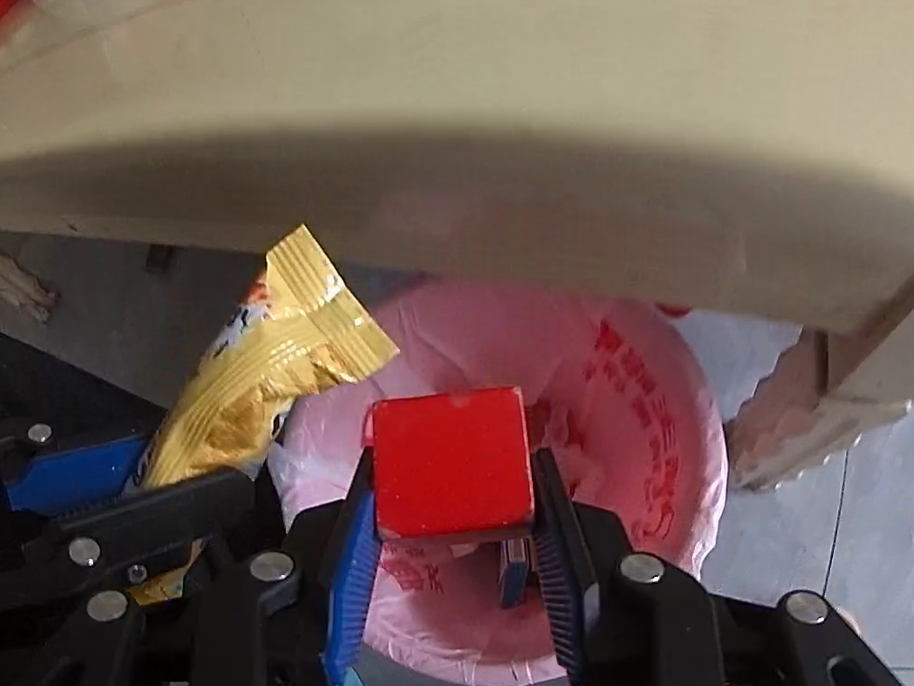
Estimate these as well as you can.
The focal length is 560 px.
The breadth of the small red box at (451, 455) is about 30 millimeters.
The small red box at (451, 455) lies at roughly 105 millimeters from the camera.
